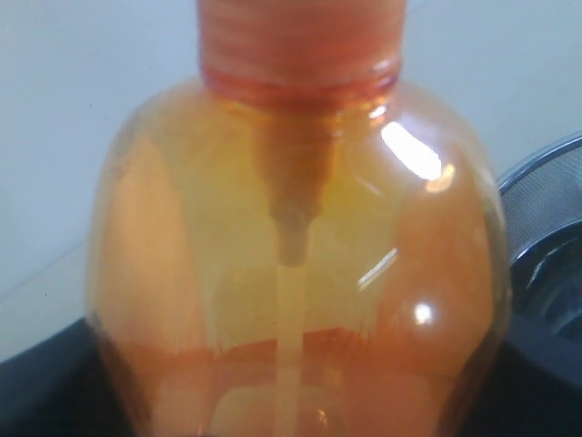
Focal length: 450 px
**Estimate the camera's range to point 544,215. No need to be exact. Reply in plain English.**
The range from the camera to point 544,215 is 22 centimeters.

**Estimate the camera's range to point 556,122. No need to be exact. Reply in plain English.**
The range from the camera to point 556,122 is 34 centimeters.

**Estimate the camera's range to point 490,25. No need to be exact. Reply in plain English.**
The range from the camera to point 490,25 is 47 centimeters.

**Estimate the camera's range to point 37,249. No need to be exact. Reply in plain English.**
The range from the camera to point 37,249 is 43 centimeters.

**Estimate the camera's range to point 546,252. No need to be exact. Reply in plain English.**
The range from the camera to point 546,252 is 19 centimeters.

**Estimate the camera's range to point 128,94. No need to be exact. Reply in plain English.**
The range from the camera to point 128,94 is 40 centimeters.

